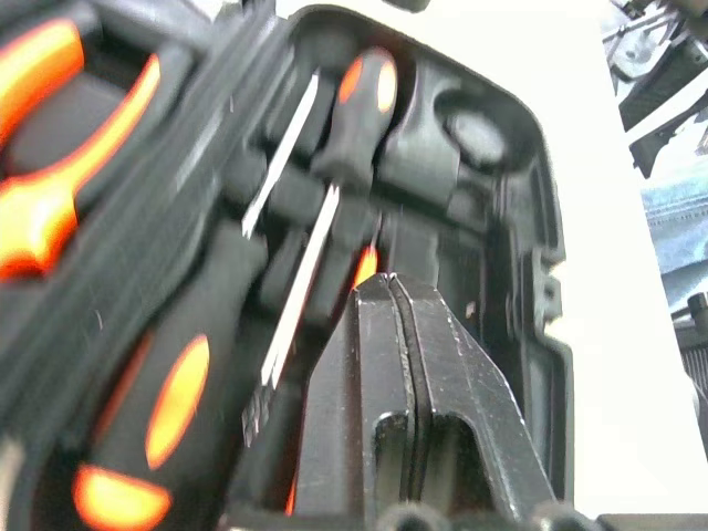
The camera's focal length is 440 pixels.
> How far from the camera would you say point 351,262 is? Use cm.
Somewhere near 15.3 cm.
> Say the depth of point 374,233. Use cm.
Roughly 16.2 cm from the viewpoint.
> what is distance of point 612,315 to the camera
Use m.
Maybe 0.215 m.
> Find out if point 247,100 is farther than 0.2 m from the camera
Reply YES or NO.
NO
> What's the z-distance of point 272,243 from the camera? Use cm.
The camera is 14.9 cm from point 272,243.
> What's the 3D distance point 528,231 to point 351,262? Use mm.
85 mm
